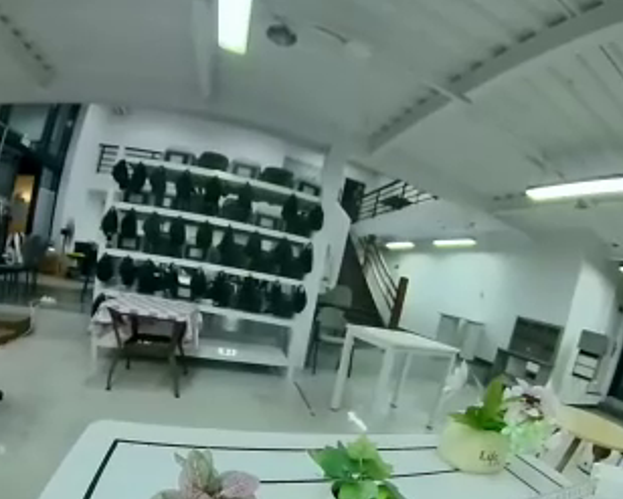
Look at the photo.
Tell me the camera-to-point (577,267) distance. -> About 12.1 feet.
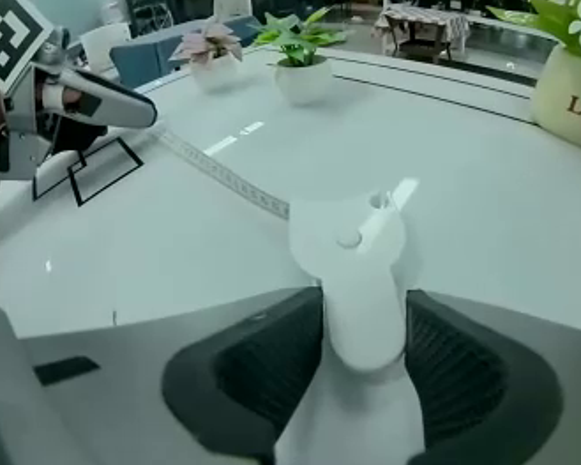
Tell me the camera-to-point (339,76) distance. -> About 1.0 feet.
